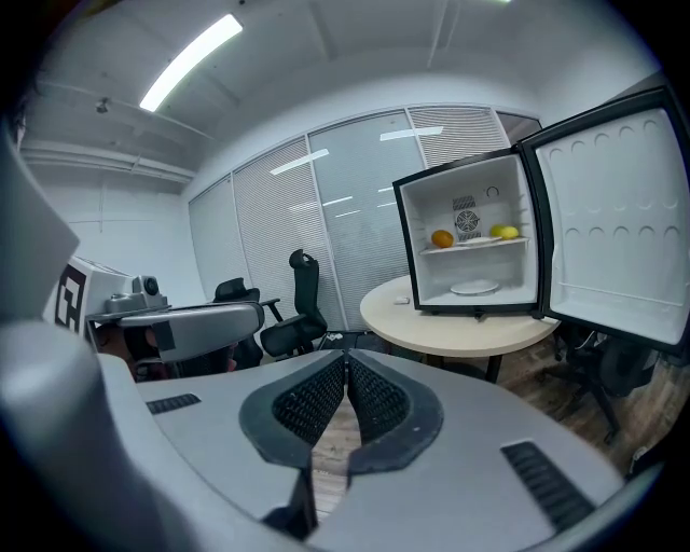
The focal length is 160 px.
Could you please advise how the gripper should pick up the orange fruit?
Close the jaws gently around its sides and lift it slowly, so that it isn't squashed or dropped.
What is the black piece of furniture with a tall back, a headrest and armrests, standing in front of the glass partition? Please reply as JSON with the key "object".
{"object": "office chair"}
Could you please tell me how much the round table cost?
I'm sorry, but I can't tell the table's price from the photo.
Estimate the camera's range to the white plate at x=474, y=288. (Unit: cm) No need to be exact. Number only.
48
